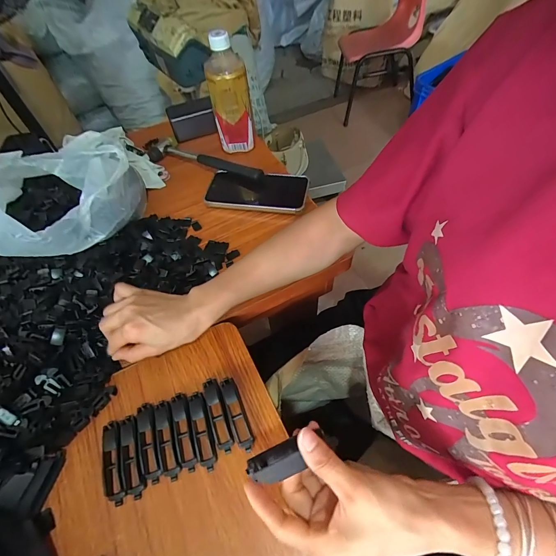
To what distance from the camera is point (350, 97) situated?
4.822 ft

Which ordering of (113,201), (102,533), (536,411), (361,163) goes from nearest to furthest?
(536,411) < (102,533) < (113,201) < (361,163)

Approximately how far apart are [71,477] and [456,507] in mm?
358

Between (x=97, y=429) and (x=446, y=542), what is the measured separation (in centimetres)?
34.3

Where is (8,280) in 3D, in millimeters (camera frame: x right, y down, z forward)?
(-345, 3, 408)

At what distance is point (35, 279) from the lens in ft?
1.337

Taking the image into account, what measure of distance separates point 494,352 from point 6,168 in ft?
1.945

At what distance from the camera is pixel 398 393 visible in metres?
0.305

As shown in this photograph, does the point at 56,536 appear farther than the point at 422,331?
Yes

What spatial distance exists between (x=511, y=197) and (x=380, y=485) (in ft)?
0.676

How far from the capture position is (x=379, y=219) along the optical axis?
0.312 meters

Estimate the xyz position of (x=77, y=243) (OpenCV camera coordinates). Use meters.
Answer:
(-0.262, -0.045, 0.417)

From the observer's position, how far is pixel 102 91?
4.473 ft

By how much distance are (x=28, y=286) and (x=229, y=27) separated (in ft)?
4.172

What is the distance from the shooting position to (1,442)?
12.41 inches

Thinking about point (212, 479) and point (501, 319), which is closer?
point (501, 319)

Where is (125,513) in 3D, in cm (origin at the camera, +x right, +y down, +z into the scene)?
(-14.8, 22.9, 31.0)

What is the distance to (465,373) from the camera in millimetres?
225

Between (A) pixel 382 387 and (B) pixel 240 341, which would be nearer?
(A) pixel 382 387

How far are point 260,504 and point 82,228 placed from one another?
36.9 centimetres

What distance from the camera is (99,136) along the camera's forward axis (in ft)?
1.742

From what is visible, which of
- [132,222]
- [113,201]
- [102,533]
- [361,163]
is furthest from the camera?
[361,163]

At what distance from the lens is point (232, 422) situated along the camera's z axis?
1.123 ft
